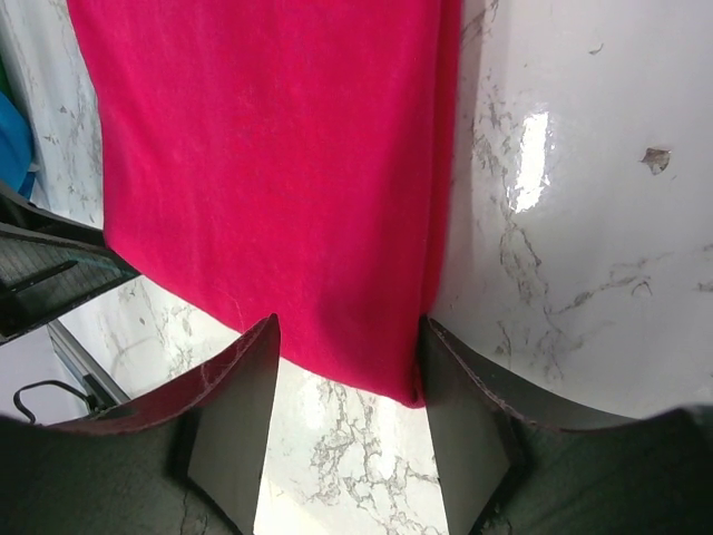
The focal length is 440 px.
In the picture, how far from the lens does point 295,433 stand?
241mm

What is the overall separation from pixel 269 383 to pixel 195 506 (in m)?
0.058

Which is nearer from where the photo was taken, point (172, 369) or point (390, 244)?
point (390, 244)

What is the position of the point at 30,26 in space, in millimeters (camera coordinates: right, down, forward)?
(-258, -193, 345)

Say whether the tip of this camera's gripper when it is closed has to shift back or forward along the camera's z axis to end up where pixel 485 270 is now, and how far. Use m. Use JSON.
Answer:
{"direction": "back", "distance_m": 0.020}

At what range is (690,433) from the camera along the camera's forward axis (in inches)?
1.36

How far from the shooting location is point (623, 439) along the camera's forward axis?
0.139ft

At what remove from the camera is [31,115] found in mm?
421

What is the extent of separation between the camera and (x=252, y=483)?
10.9 cm

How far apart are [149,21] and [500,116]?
0.551 feet

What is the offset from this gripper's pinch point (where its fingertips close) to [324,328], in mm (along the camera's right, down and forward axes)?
(-9, 1, 13)

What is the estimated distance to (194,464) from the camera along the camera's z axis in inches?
2.77

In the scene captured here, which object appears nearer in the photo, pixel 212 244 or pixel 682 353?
pixel 682 353

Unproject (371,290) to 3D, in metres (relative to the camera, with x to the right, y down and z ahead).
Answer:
(0.006, 0.007, 0.144)

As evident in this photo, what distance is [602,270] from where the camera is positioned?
0.351ft

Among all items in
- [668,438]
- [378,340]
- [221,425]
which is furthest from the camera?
[378,340]

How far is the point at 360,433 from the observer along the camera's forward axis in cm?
19.8

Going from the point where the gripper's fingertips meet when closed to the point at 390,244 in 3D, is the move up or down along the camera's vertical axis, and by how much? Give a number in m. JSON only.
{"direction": "up", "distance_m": 0.028}

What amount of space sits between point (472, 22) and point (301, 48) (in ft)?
0.183

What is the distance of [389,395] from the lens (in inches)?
6.03

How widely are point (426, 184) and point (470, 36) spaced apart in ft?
0.130

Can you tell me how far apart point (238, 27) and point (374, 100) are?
6.9 centimetres

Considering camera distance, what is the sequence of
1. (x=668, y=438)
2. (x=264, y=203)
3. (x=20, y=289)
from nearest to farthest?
1. (x=668, y=438)
2. (x=264, y=203)
3. (x=20, y=289)

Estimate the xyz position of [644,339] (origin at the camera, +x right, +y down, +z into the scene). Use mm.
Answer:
(71, 17, 105)

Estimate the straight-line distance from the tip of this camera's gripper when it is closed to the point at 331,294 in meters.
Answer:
0.015

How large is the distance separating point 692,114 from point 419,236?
69 millimetres

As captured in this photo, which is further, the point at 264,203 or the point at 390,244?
the point at 264,203
